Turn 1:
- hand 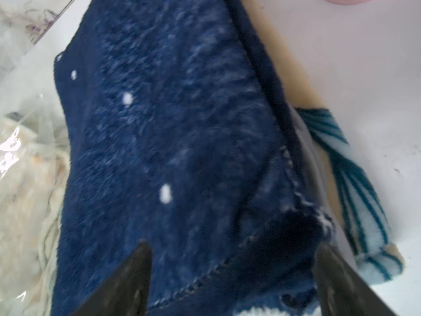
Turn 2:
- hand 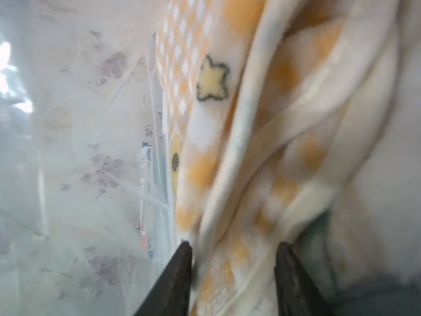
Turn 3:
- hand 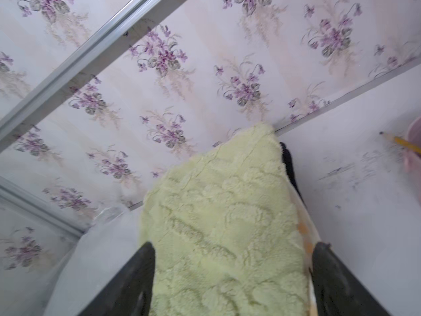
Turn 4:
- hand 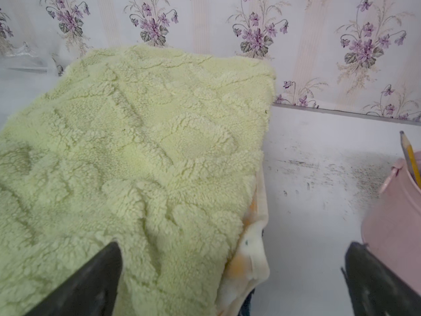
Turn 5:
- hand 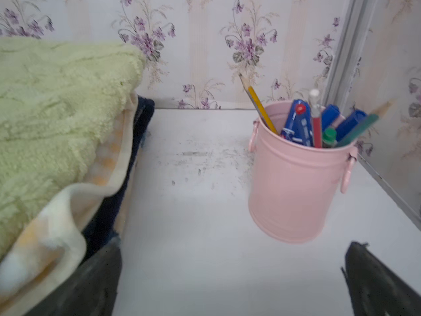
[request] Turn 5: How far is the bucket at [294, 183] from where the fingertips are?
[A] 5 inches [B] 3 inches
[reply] A
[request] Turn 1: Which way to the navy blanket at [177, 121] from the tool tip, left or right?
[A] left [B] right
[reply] A
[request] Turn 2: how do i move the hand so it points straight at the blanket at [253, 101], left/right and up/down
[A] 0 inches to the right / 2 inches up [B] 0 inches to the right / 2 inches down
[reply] A
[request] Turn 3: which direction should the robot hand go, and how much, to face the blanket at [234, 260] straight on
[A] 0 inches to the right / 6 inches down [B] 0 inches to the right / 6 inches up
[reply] A
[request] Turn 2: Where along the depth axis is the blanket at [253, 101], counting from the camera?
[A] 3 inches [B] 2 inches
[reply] A
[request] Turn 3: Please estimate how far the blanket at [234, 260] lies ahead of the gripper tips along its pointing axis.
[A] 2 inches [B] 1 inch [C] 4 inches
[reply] C
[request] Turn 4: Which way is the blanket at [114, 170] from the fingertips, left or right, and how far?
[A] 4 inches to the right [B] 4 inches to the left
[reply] B
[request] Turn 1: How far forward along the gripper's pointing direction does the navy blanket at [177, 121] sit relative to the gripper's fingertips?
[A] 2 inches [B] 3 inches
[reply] B
